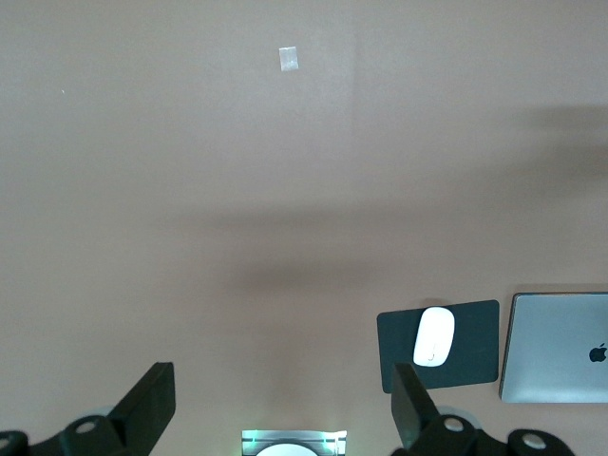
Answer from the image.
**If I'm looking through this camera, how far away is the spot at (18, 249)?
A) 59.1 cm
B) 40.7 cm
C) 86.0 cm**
A)

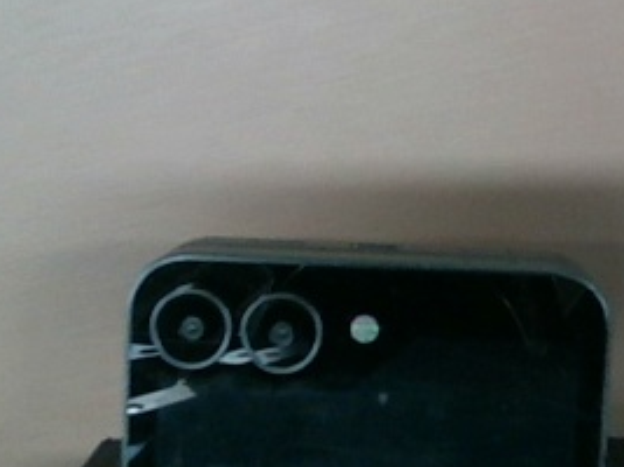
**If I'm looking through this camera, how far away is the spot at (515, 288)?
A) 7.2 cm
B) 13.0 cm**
B)

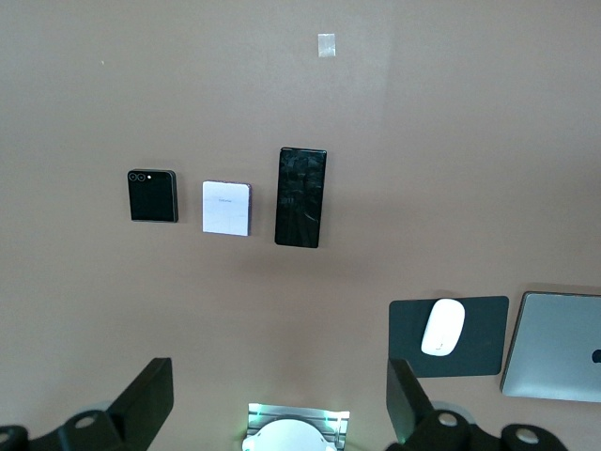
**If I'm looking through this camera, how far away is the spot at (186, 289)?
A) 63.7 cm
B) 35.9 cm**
A)

